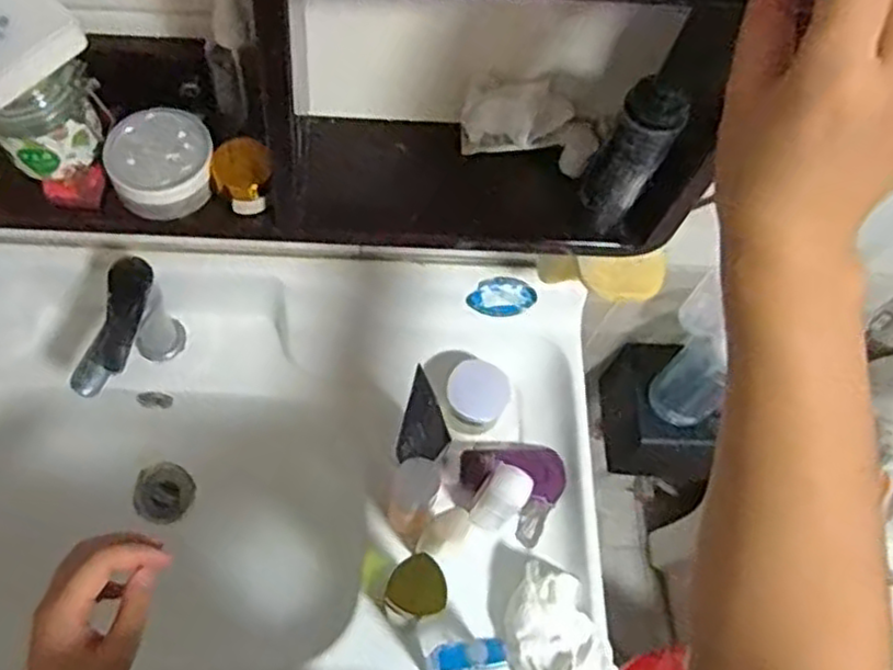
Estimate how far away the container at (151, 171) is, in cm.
55.7
